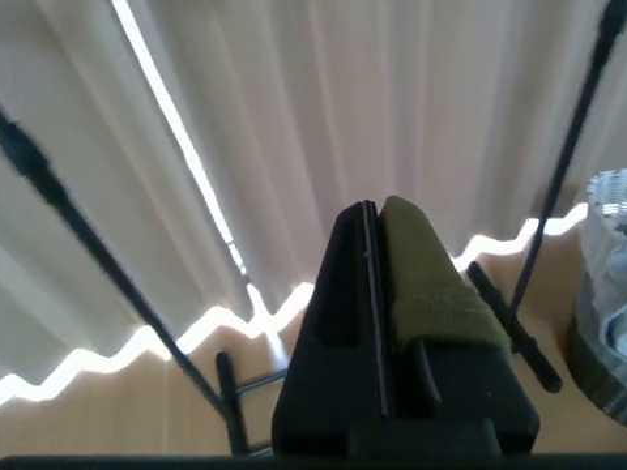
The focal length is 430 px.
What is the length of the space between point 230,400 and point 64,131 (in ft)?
2.262

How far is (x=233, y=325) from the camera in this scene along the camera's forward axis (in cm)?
120.0

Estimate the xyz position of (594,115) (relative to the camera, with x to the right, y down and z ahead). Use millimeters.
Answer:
(667, -284, 954)

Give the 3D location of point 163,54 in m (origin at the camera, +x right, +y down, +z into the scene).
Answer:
(-0.228, -0.277, 0.664)

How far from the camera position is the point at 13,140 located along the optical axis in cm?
42.2

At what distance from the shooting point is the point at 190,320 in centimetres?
117.8

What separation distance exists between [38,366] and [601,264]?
1.353 meters

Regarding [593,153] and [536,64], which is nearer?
[536,64]

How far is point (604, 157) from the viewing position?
1.066m

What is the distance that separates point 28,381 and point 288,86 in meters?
1.058

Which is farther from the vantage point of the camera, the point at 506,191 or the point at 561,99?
the point at 506,191

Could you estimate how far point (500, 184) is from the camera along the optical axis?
104.0 cm

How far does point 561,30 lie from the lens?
30.34 inches

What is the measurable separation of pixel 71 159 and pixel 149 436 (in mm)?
683

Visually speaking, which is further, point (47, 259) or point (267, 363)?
point (267, 363)

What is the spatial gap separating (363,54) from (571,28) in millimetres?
416

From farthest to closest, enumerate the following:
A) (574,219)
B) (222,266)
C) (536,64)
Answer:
1. (574,219)
2. (222,266)
3. (536,64)

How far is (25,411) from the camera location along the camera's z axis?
1154 mm

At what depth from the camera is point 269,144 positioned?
2.743 ft

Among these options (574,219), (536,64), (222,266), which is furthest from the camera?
(574,219)

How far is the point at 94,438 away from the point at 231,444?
14.44 inches

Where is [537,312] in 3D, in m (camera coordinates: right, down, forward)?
(0.592, 0.206, 1.081)

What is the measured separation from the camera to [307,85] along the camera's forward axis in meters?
0.767
